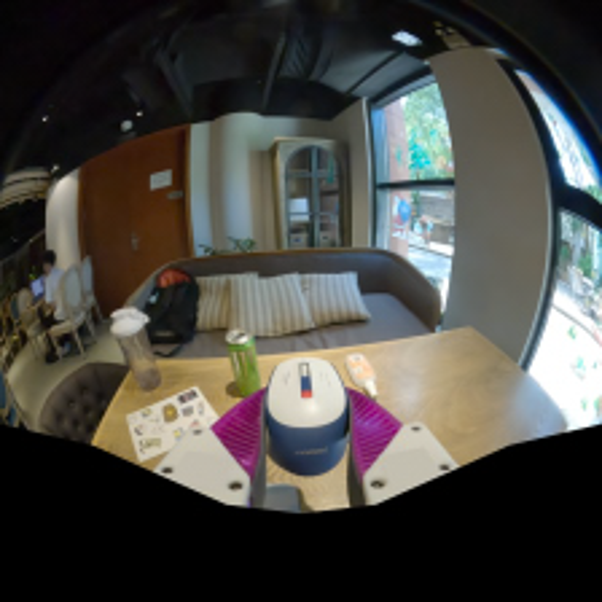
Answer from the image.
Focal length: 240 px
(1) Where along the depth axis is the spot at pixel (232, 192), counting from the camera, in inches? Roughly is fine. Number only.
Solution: 99
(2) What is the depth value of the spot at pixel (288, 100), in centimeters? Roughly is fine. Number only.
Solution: 204
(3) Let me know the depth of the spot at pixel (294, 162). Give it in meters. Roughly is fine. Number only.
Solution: 2.29
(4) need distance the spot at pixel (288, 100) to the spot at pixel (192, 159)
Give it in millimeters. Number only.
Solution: 1388
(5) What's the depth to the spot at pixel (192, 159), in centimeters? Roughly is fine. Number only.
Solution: 227
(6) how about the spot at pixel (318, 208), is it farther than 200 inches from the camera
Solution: no
